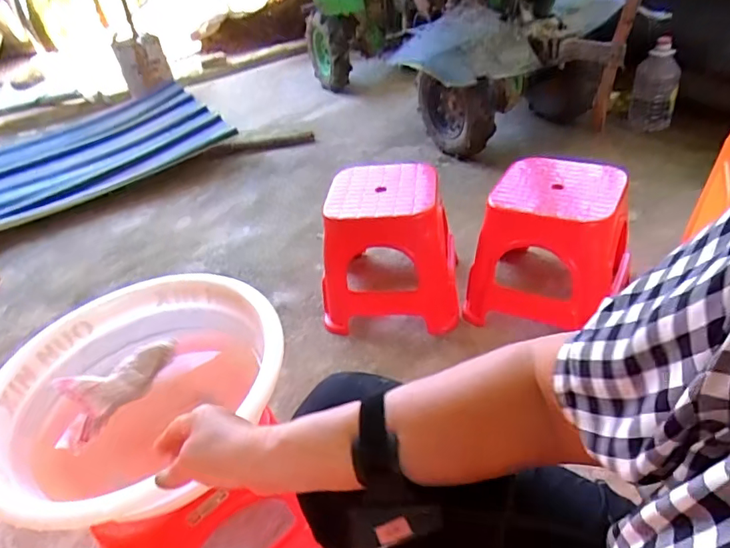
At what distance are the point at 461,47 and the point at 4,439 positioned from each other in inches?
60.57

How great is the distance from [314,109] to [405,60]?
1.061m

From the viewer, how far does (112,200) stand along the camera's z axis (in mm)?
1895

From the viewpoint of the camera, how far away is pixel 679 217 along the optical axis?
60.09 inches

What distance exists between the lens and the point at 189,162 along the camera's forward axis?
1960mm

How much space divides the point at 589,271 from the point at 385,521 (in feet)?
2.910

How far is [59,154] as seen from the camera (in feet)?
7.737

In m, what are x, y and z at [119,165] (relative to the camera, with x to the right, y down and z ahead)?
(-1.025, -0.455, 2.132)

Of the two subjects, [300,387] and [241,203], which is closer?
[300,387]

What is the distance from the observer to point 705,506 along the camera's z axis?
0.676ft

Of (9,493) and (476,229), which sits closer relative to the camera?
(9,493)

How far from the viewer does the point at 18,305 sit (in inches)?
56.68

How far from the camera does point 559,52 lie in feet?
5.818

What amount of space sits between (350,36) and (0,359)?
179.5 centimetres

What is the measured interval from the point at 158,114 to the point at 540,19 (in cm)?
165.6

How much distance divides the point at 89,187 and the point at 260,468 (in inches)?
73.33

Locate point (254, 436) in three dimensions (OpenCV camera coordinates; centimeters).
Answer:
(-9.0, 13.1, 41.4)

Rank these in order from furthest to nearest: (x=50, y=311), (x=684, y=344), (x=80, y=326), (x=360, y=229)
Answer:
(x=50, y=311) → (x=360, y=229) → (x=80, y=326) → (x=684, y=344)

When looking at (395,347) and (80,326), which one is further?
(395,347)

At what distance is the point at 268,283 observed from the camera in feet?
4.921

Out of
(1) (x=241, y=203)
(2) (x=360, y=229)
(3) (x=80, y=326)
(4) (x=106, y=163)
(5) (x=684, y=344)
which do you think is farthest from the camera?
(4) (x=106, y=163)

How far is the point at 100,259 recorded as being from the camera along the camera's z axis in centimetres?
163.1

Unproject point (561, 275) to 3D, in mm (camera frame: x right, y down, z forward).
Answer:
(528, 4, 1368)
